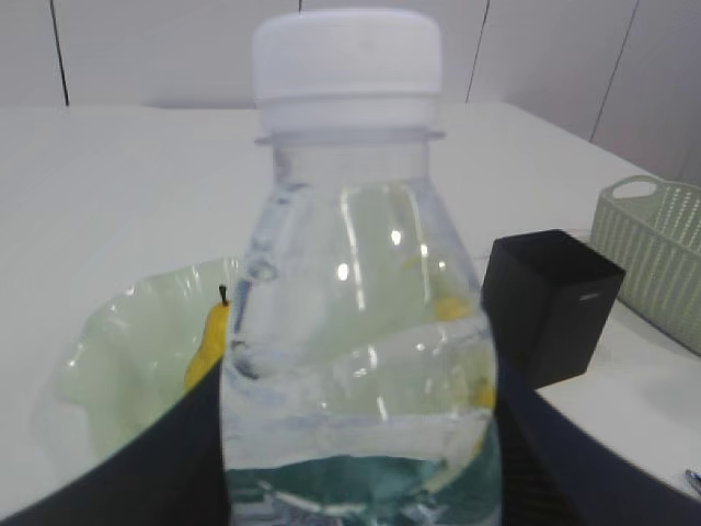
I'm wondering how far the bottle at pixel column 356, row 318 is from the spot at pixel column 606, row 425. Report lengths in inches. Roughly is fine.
It comes to 16 in.
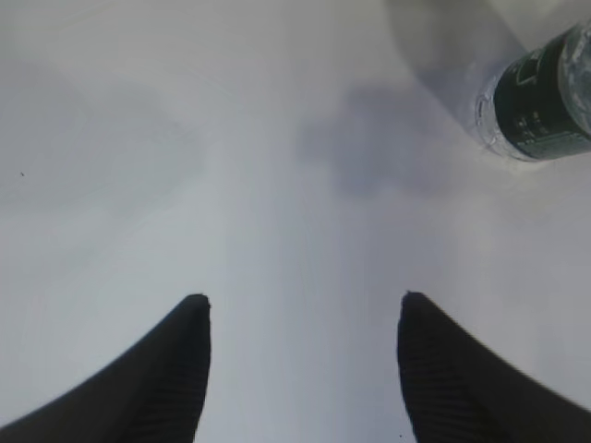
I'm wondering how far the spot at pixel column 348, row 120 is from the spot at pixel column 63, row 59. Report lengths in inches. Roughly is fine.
It comes to 6 in.
